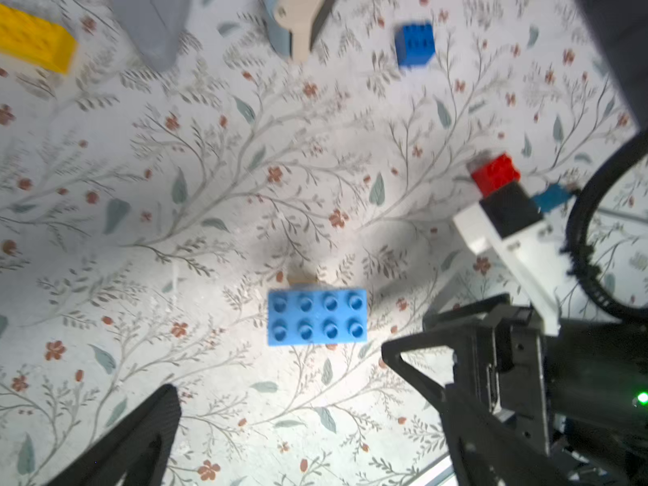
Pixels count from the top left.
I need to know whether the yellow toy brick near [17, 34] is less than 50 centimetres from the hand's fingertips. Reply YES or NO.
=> YES.
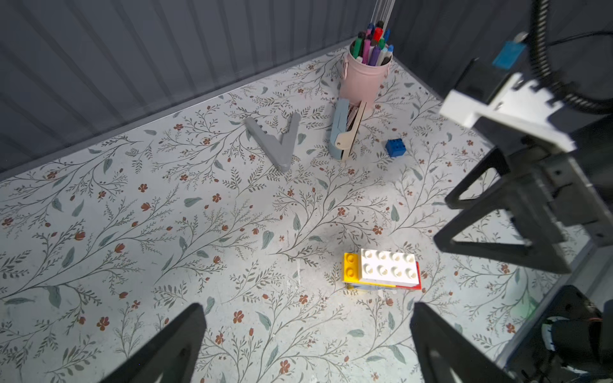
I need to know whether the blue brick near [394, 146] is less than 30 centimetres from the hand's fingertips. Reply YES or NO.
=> NO.
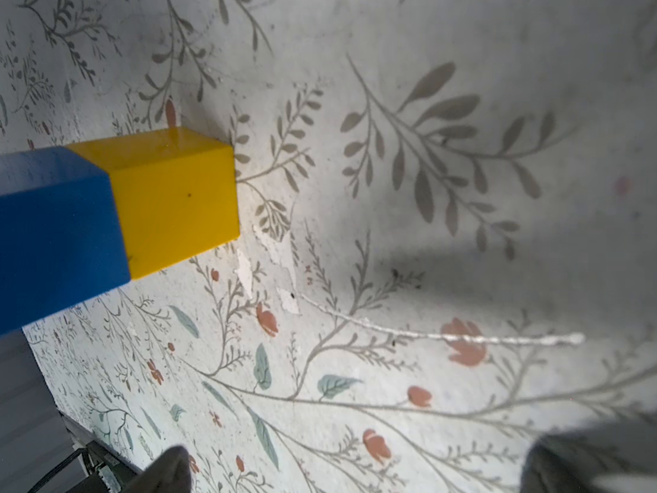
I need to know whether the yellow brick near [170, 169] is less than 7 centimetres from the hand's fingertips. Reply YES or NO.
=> NO.
